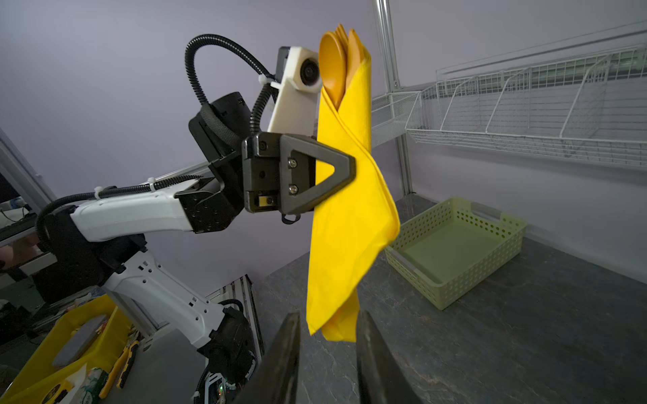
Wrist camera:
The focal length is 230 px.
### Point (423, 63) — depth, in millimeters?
710 mm

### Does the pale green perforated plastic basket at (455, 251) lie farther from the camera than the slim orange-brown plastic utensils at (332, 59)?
Yes

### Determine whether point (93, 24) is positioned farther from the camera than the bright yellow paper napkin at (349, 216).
Yes

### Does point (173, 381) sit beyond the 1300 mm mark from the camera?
No

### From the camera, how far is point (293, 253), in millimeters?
825 mm

